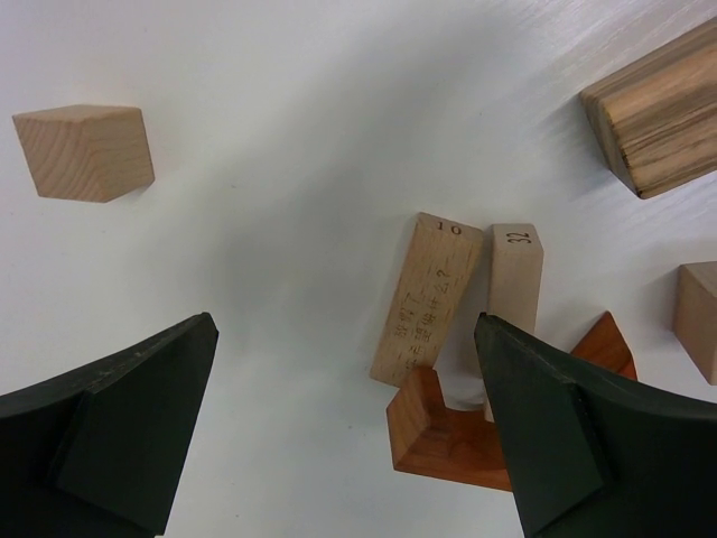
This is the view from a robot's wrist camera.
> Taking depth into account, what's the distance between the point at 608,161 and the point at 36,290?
approximately 27.1 cm
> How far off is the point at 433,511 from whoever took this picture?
approximately 24.3 cm
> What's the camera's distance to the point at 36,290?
approximately 23.0 cm
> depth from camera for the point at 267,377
approximately 22.2 cm
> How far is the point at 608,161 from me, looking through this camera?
approximately 13.9 cm
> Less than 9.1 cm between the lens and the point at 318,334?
no
